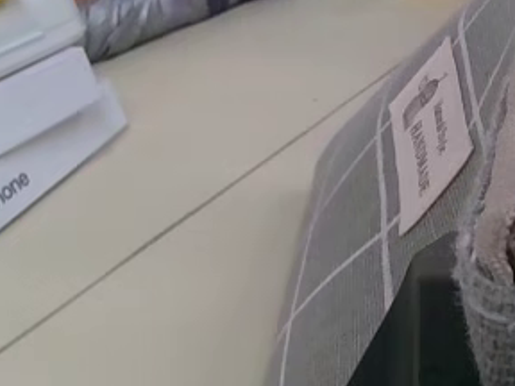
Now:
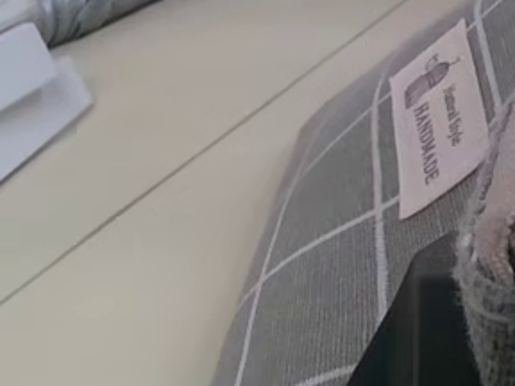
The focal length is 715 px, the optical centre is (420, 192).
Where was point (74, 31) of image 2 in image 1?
[103, 52]
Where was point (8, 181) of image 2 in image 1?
[47, 197]
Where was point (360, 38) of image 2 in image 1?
[388, 77]
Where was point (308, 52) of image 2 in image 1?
[338, 88]
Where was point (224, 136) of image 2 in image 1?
[261, 165]
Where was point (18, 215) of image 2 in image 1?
[61, 230]
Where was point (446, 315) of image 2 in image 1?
on the gripper
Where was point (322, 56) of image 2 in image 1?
[352, 92]
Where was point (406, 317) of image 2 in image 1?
on the gripper
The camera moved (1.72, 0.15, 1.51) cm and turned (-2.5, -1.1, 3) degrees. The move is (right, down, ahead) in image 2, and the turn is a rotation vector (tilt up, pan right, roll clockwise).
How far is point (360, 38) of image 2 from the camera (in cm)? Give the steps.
Same point in image 1: (388, 77)
Lens distortion: small
Without the rotation = (388, 77) rotated by (2.5, 1.1, -3) degrees = (395, 46)
Disparity in x = 395 - 360 = 35 px
Pixels from centre = 395 - 420 = -25 px
Depth = (focal length * move right - pixels from centre * move ahead) / disparity = (715 * 1.72 - (-25) * 1.51) / 35 = (1229.8 - (-37.75)) / 35 = 1267.55 / 35 = 36.2 cm
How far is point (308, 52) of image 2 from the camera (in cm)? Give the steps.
Same point in image 1: (338, 88)
Lens distortion: small
Without the rotation = (338, 88) rotated by (2.5, 1.1, -3) degrees = (345, 60)
Disparity in x = 345 - 308 = 37 px
Pixels from centre = 345 - 420 = -75 px
Depth = (focal length * move right - pixels from centre * move ahead) / disparity = (715 * 1.72 - (-75) * 1.51) / 37 = (1229.8 - (-113.25)) / 37 = 1343.05 / 37 = 36.3 cm
